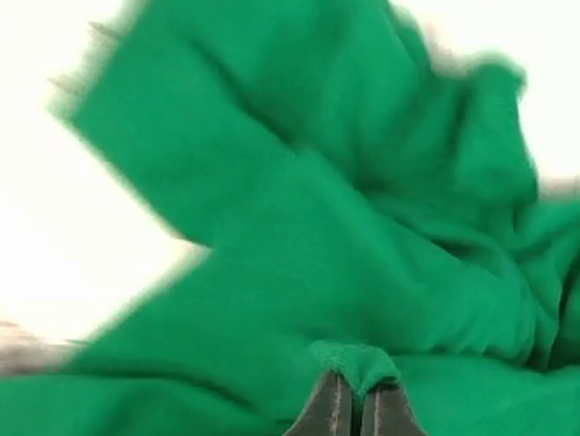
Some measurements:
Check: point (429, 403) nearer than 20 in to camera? Yes.
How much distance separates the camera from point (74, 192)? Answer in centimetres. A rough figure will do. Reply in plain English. Point (74, 192) appears at a camera distance of 28 cm.
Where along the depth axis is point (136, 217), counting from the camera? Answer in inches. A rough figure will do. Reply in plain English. In this image, the depth of point (136, 217) is roughly 11 in.
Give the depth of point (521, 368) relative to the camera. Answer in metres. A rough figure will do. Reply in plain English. The camera sees point (521, 368) at a depth of 0.26 m.
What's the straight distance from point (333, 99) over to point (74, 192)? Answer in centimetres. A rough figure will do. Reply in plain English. Point (333, 99) and point (74, 192) sit about 11 cm from each other.
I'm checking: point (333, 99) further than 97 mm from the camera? Yes.
